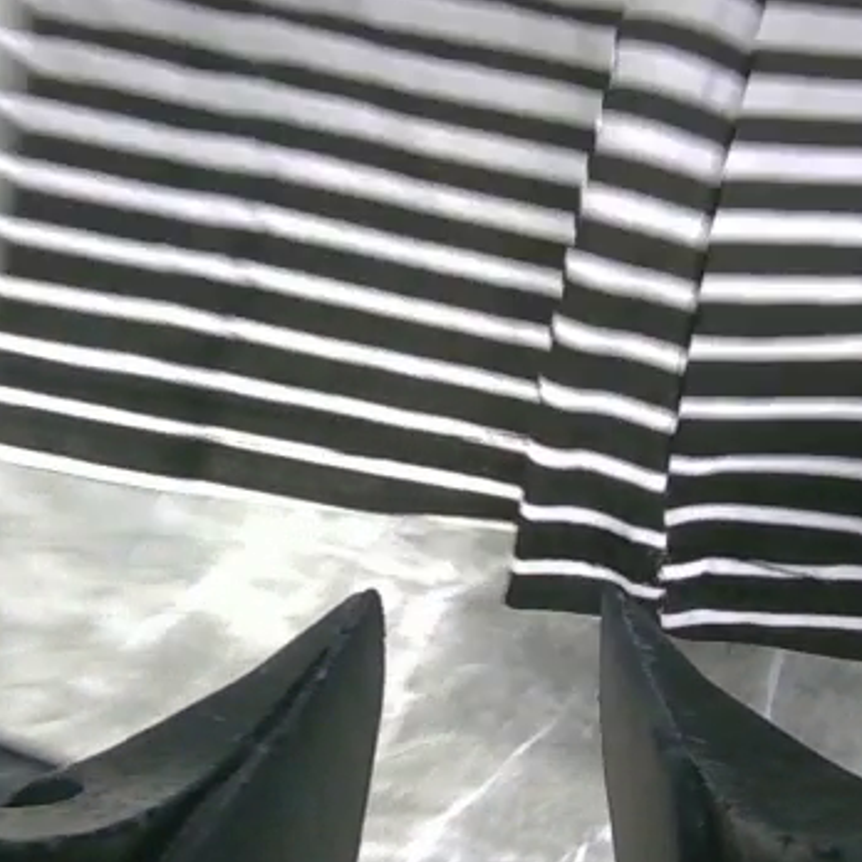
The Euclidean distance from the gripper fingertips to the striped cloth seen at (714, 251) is 67 mm.
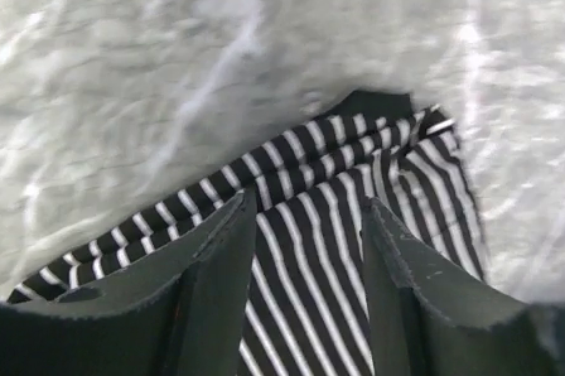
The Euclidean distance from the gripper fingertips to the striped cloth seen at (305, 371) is 151 mm.
